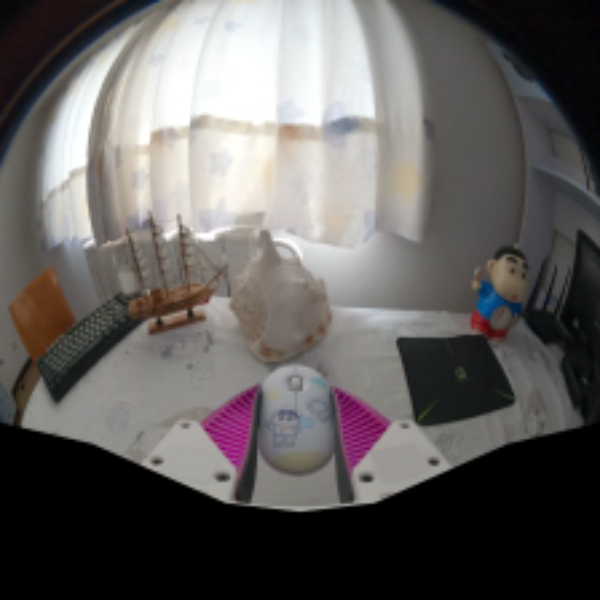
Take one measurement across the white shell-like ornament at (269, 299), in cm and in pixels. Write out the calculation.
Real size: about 17.5 cm
Opposite edges: (244, 274), (315, 344)
Size in the image = sqrt((315 - 244)^2 + (344 - 274)^2) = 100 px
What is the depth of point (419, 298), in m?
0.753
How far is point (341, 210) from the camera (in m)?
0.522
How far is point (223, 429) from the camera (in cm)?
9.2
